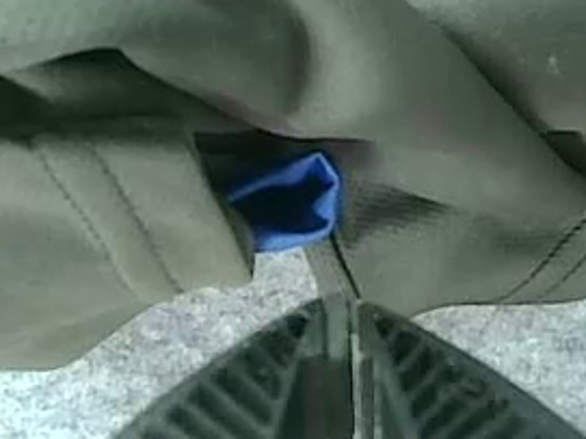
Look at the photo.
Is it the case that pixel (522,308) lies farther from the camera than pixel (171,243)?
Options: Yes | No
Yes
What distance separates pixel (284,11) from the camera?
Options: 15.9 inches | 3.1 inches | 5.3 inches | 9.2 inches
5.3 inches
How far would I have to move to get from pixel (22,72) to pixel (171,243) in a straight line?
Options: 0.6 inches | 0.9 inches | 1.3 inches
1.3 inches
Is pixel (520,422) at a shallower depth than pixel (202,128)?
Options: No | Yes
Yes
